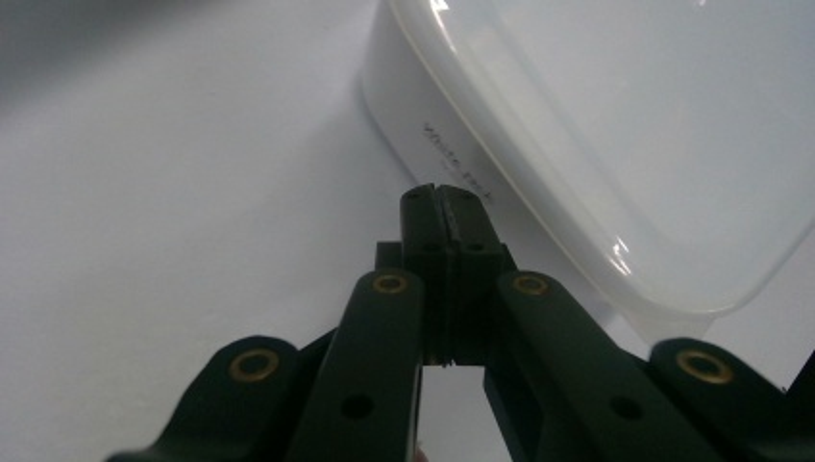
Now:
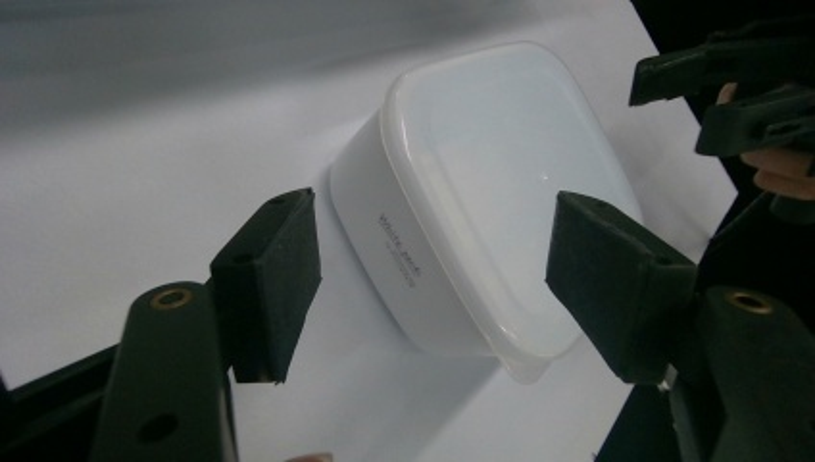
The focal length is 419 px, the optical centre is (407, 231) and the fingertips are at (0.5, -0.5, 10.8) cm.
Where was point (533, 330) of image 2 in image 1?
[678, 268]
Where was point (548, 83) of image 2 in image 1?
out of view
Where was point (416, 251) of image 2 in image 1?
[478, 169]
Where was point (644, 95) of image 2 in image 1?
out of view
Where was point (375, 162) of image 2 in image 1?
[405, 58]
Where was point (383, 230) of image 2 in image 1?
[433, 144]
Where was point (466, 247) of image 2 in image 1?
[551, 158]
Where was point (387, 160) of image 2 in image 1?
[415, 55]
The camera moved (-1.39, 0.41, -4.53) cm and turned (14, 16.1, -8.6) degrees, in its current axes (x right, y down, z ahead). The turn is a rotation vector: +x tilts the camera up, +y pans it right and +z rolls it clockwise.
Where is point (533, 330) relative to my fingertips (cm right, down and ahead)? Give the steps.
Match in image 1: (678, 268)
Lens distortion: small
Without the rotation = (678, 268) rotated by (-14, -16.1, 8.6) degrees = (529, 394)
Shift in y = 394 − 330 = 64 px
Pixels from centre = 394 − 231 = 163 px
Depth = (focal length × move down − pixels from centre × move ahead) ÷ shift = (419 × 0.41 − 163 × (-4.53)) ÷ 64 = (171.79 − (-738.39)) ÷ 64 = 910.18 ÷ 64 = 14.2 cm
Right of the camera = (x − centre x) × depth ÷ focal length = (533 − 407) × 14.2 ÷ 419 = 4.3 cm
Down from the camera = (y − centre y) × depth ÷ focal length = (330 − 231) × 14.2 ÷ 419 = 3.4 cm
Offset = (right, down, depth) − fingertips = (4.3, 3.4, 14.2) − (0.5, -0.5, 10.8) = (3.8, 3.9, 3.4) cm
Is that point where the fingertips would close? no
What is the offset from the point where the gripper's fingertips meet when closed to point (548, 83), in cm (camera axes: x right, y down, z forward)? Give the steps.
Match in image 1: out of view, so can't triangulate
Depth by eye ≈ 18.6 cm
Right of the camera = (x − centre x) × depth ÷ focal length = (548 − 407) × 18.6 ÷ 419 = 6.3 cm
Down from the camera = (y − centre y) × depth ÷ focal length = (83 − 231) × 18.6 ÷ 419 = -6.6 cm
Offset = (right, down, depth) − fingertips = (6.3, -6.6, 18.6) − (0.5, -0.5, 10.8) = (5.8, -6.1, 7.8) cm
Is that point where the fingertips would close? no
